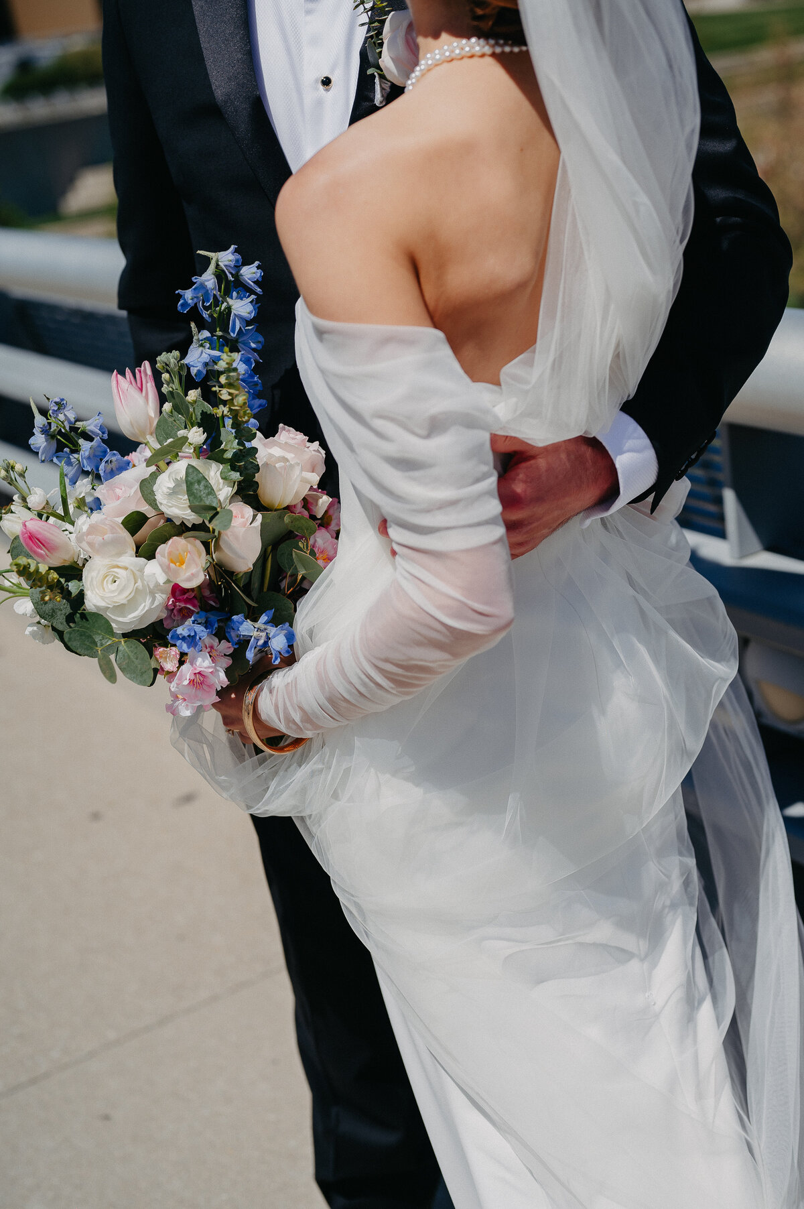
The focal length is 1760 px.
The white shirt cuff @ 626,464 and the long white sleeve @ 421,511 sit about 0.29 meters from each other.
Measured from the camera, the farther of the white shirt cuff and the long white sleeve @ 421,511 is the white shirt cuff.
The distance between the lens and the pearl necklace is 1.41 meters.
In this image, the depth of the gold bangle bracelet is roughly 1.68 meters.
